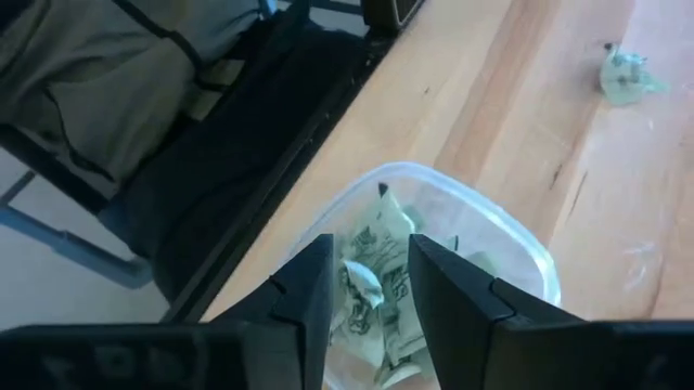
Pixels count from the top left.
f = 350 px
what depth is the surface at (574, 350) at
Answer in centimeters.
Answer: I'd estimate 4.5 centimeters.
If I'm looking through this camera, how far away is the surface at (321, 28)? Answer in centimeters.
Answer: Approximately 57.2 centimeters.
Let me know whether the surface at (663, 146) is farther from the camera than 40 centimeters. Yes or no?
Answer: no
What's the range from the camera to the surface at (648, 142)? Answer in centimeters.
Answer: Depth: 18.9 centimeters.
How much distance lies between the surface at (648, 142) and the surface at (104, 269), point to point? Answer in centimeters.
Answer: Close to 75.5 centimeters.
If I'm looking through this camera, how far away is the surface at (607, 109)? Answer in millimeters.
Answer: 203 millimeters or so.
